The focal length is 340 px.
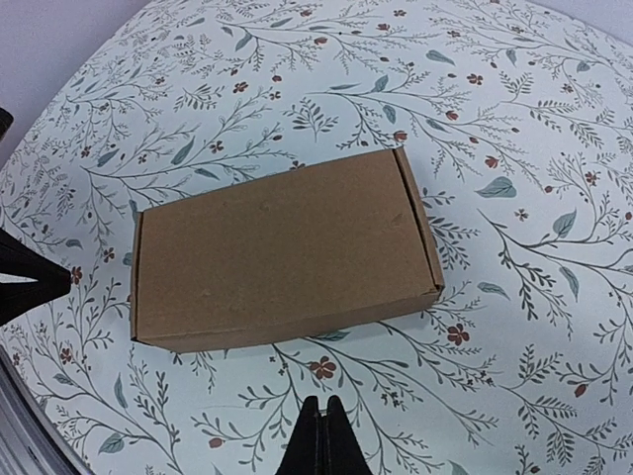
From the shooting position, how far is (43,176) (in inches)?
13.33

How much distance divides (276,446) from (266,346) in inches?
5.93

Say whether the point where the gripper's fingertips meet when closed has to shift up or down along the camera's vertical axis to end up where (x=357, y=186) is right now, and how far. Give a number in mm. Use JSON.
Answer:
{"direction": "up", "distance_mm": 81}

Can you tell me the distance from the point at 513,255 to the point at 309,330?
0.487 feet

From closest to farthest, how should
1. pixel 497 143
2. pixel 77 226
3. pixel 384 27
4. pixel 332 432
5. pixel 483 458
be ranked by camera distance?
pixel 332 432
pixel 483 458
pixel 497 143
pixel 77 226
pixel 384 27

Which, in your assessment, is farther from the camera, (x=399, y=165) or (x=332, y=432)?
(x=399, y=165)

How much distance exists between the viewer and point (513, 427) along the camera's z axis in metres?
0.164

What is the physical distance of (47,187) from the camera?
0.327 meters

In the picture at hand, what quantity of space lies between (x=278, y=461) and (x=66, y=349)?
279 millimetres

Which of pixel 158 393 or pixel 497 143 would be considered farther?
pixel 497 143

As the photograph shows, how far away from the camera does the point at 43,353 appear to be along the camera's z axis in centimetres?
23.7

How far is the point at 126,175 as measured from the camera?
301 mm

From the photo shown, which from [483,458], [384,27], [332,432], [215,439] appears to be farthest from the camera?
[384,27]

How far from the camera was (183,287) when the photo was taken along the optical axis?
7.23 inches

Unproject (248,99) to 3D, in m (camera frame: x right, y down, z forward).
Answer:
(-0.068, -0.134, 0.310)

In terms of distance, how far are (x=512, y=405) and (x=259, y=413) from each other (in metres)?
0.163

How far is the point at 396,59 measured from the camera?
0.302 meters

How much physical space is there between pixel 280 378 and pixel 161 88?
0.348m

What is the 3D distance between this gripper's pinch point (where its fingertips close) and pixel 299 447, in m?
0.030

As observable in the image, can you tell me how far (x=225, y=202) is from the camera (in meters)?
0.202

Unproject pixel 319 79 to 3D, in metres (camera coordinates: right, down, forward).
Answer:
(0.002, -0.152, 0.305)

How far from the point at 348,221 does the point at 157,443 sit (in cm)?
20.8

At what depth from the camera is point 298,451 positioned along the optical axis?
6.3 cm

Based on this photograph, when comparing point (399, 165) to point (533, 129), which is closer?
point (399, 165)

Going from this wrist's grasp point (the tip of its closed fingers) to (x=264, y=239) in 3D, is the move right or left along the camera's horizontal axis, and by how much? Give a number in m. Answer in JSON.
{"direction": "left", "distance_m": 0.031}

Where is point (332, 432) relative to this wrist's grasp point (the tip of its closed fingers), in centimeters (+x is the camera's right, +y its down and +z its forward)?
(0.2, -0.7, -2.4)

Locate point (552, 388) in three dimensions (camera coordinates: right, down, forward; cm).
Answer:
(15.3, 10.0, 16.8)
